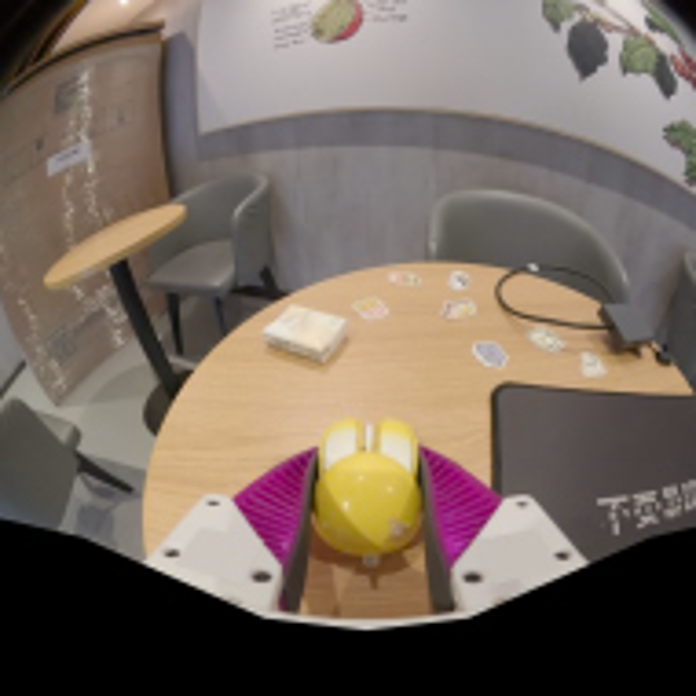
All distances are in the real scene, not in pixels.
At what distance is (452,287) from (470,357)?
0.128 m

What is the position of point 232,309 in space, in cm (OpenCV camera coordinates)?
(-68.3, -22.3, 180.0)

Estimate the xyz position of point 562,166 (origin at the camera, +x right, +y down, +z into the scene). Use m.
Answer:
(0.790, -0.677, 0.846)

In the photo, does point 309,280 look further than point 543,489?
Yes

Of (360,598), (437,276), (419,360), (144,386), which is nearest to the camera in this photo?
(360,598)

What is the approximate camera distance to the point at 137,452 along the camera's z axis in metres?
1.087

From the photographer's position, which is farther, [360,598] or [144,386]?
[144,386]

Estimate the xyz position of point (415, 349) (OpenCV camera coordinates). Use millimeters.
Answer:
(61, 2, 288)

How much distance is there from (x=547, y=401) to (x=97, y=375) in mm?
2071

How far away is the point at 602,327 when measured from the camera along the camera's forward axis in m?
0.265

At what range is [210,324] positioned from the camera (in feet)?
5.668

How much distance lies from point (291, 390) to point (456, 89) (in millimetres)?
1185

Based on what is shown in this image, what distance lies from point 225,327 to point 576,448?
1357 millimetres

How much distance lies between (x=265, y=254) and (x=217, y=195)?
471 mm

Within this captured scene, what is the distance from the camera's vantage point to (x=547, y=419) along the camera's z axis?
21.0 centimetres

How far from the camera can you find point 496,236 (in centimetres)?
90.1

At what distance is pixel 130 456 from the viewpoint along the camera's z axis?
3.516 ft

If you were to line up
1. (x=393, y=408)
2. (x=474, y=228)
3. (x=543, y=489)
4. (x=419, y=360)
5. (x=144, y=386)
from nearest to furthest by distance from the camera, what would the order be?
(x=543, y=489)
(x=393, y=408)
(x=419, y=360)
(x=474, y=228)
(x=144, y=386)

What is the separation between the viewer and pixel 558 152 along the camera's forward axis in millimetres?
816

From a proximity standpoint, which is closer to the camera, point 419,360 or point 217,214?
point 419,360

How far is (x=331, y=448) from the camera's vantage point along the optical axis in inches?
5.82

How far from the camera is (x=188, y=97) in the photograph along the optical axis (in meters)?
1.135

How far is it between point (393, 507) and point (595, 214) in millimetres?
1359
